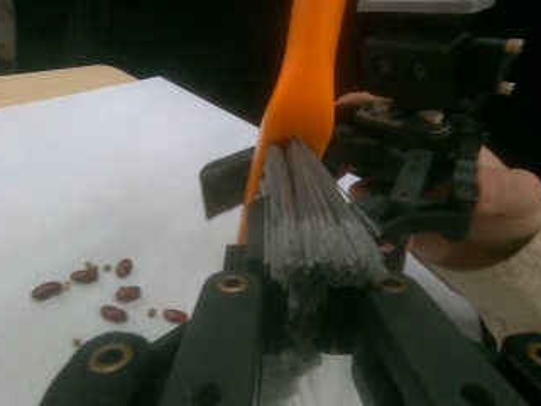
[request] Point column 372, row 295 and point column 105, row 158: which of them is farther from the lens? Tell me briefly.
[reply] Probably point column 105, row 158.
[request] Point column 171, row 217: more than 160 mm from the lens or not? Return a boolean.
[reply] True
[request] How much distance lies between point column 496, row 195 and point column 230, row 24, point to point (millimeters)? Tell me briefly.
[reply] About 817 mm apart.
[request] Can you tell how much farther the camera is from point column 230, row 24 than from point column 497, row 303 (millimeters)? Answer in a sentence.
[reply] Point column 230, row 24 is farther by 611 mm.
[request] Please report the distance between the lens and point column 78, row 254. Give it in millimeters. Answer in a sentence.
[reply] It's roughly 246 mm from the lens.
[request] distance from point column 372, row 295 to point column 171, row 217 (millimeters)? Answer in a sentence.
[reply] The distance is about 261 mm.
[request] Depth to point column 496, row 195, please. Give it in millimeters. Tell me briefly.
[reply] Roughly 159 mm from the viewpoint.
